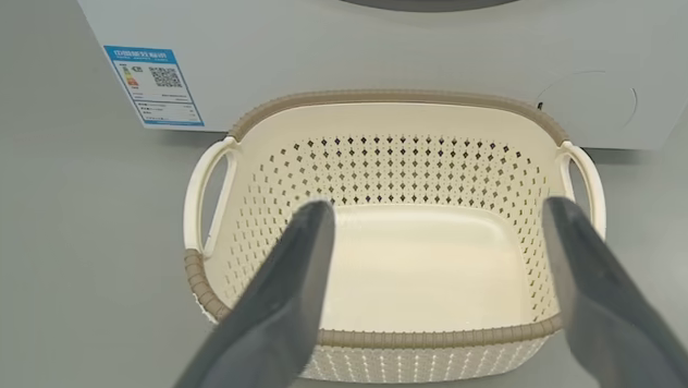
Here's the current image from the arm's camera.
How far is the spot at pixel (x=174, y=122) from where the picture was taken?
591 mm or so.
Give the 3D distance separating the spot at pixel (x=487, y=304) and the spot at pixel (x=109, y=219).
Approximately 371 mm.
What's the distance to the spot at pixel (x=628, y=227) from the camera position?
I'd say 511 mm.
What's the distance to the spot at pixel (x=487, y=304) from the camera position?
Close to 470 mm.
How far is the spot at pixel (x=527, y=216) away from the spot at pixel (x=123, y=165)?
I get 422 mm.
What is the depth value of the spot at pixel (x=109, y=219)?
I'd say 571 mm.
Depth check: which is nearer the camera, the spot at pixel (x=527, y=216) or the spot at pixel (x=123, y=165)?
The nearer one is the spot at pixel (x=527, y=216).
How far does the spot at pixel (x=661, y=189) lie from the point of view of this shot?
Roughly 533 mm from the viewpoint.
